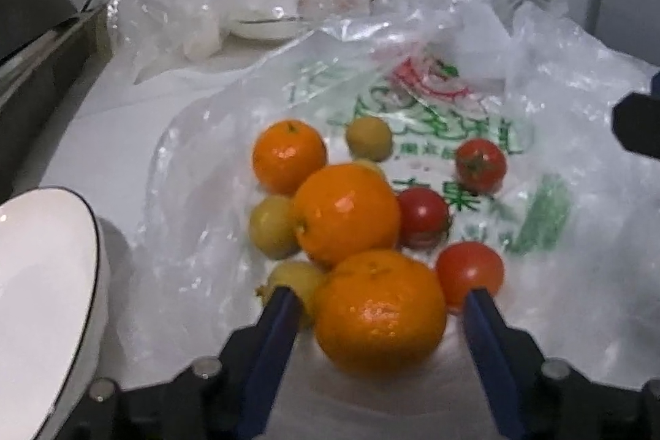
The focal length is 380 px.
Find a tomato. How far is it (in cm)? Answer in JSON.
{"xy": [427, 220], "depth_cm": 15.7}
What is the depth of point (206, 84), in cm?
30.6
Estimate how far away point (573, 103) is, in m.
0.205
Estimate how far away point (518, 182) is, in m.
0.197
